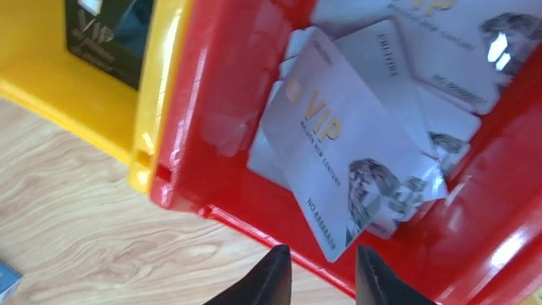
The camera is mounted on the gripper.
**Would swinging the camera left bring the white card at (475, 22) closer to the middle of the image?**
no

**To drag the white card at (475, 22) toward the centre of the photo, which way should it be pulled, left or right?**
left

